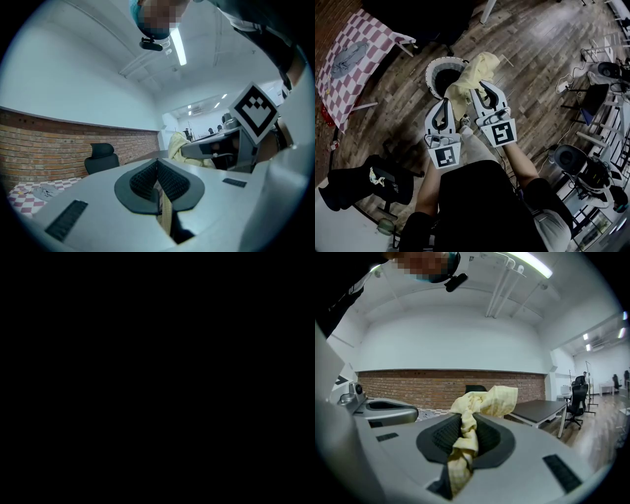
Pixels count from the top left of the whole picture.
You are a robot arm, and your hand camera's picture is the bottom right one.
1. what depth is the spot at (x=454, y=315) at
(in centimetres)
126.4 centimetres
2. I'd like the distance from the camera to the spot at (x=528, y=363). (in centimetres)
138.4 centimetres
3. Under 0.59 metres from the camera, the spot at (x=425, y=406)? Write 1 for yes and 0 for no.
0
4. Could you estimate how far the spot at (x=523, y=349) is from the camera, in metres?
1.420 metres
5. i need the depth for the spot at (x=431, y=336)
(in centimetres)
113.3 centimetres
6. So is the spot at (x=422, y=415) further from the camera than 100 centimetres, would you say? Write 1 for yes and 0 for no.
0
